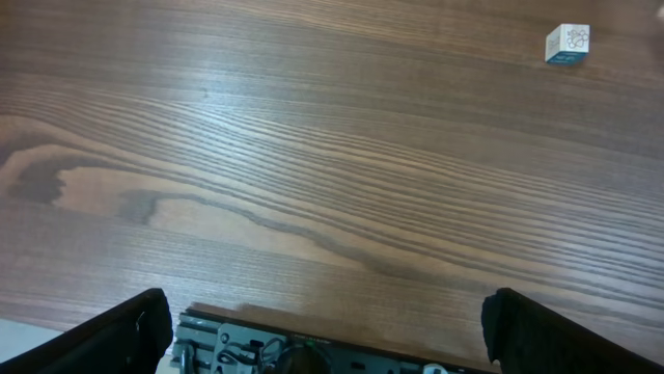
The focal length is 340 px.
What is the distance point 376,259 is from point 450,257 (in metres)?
0.084

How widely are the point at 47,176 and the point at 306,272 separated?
0.338 m

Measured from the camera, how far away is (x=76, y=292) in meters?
0.398

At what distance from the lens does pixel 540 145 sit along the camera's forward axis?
0.382m

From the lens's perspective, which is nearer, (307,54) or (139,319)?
(139,319)

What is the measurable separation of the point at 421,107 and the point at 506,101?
0.098 meters

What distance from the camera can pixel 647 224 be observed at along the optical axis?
372mm

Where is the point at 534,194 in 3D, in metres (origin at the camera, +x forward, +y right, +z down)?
(0.379, 0.229, 0.008)

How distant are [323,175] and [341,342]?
0.190 m

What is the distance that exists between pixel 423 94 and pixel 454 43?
71 millimetres

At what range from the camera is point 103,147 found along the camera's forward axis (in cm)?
40.5

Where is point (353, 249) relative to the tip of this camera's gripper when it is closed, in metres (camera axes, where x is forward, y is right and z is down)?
(0.290, 0.024, 0.037)

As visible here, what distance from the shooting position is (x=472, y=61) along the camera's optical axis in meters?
0.391

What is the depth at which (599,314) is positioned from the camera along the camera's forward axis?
0.369 metres

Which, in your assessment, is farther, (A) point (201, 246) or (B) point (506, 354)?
(A) point (201, 246)

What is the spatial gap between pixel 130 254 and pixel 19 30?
31.4 cm

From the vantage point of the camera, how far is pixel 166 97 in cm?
40.4

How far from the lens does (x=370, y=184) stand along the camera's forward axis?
1.272ft

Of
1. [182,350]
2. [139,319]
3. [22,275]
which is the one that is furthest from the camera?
[22,275]

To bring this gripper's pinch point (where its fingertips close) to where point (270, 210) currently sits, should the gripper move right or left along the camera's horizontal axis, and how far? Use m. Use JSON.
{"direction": "left", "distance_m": 0.072}

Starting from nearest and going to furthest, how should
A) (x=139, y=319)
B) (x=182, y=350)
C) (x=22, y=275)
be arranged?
1. (x=139, y=319)
2. (x=182, y=350)
3. (x=22, y=275)

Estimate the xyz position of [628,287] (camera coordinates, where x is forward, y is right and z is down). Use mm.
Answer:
(369, 327, 110)

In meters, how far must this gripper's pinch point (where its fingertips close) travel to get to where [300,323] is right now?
0.315

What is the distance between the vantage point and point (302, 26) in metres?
0.402

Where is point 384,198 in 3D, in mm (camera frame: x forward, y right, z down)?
(386, 59, 13)

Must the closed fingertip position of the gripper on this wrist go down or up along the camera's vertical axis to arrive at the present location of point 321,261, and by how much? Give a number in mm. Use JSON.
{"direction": "down", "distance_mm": 50}
